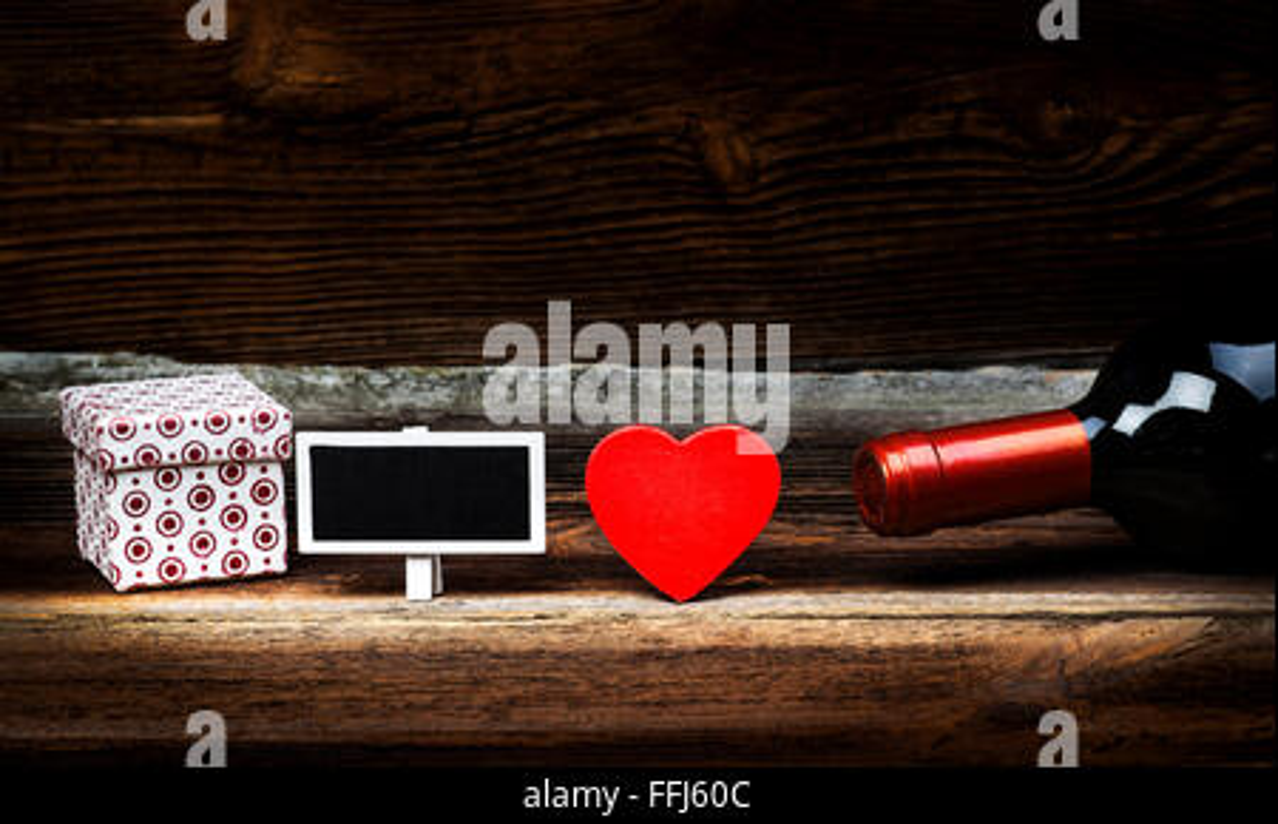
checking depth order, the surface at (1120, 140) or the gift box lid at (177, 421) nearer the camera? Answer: gift box lid at (177, 421)
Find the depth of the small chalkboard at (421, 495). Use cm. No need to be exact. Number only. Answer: 64
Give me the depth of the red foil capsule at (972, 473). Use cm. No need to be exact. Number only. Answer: 62
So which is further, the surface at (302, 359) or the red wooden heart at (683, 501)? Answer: surface at (302, 359)
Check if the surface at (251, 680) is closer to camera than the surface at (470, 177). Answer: Yes.
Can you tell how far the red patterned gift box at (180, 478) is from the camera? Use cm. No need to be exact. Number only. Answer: 65
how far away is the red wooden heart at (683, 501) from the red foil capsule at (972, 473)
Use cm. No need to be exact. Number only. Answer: 8
